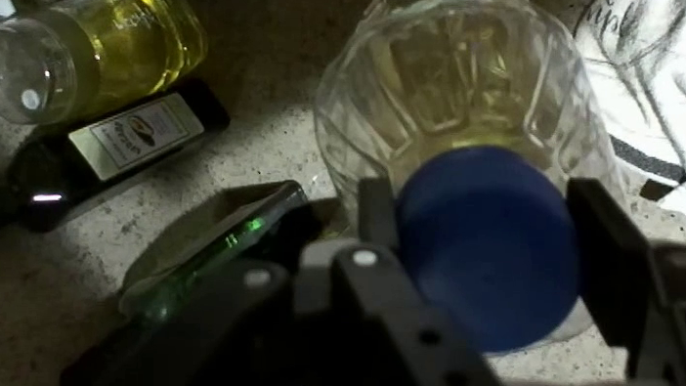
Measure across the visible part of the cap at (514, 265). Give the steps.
True size: about 4.5 cm
Edge pixels: (419, 170), (567, 317)
Size in the image = sqrt((567 - 419)^2 + (317 - 170)^2) = 209 px
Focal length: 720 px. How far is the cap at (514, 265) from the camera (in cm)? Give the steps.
Distance from the camera = focal length * true size / size in the image = 720 * 4.5 / 209 = 15.5 cm
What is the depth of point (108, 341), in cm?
44.6
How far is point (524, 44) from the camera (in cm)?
21.4
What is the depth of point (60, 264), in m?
0.509
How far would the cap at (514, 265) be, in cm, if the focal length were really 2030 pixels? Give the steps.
Distance from the camera = focal length * true size / size in the image = 2030 * 4.5 / 209 = 43.7 cm
